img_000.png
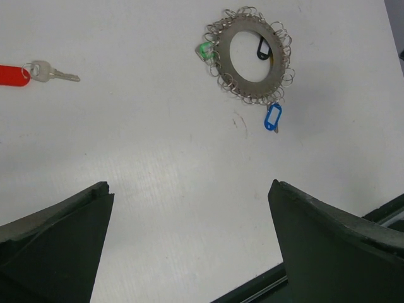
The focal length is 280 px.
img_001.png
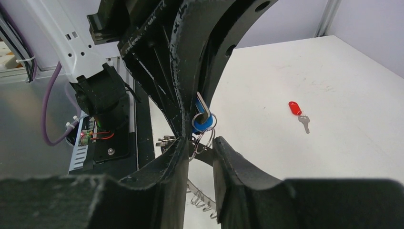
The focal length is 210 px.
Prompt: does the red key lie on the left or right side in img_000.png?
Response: left

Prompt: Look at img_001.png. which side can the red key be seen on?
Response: right

